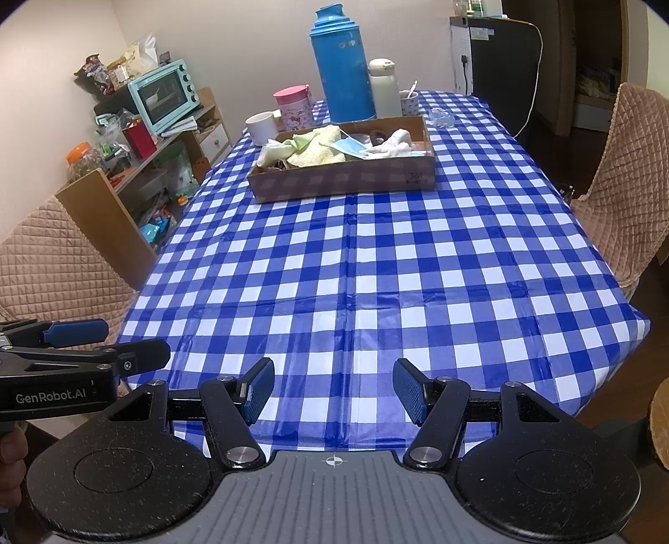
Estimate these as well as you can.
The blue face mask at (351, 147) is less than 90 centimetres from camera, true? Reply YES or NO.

YES

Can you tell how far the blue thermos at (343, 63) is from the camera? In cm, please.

About 60.7 centimetres.

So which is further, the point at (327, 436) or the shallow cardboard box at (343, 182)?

My answer is the shallow cardboard box at (343, 182).

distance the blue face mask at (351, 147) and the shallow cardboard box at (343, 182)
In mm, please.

That's roughly 109 millimetres.

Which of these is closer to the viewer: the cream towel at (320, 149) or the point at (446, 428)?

The closer one is the point at (446, 428).

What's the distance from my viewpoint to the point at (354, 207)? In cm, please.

Close to 51.0 centimetres.

